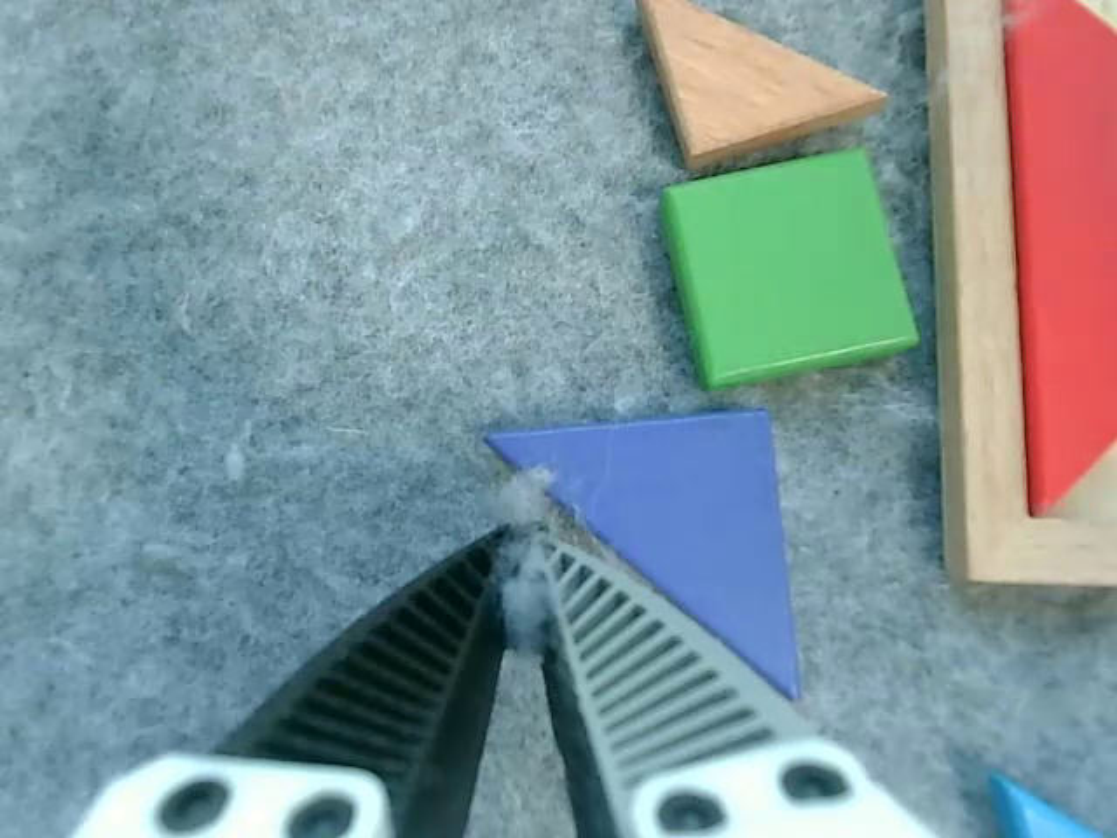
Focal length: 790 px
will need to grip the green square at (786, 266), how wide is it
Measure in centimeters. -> 3.5
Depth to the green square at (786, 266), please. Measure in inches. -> 5.1
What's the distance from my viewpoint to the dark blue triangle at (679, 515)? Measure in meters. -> 0.126
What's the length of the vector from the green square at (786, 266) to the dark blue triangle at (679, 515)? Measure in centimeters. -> 4.5
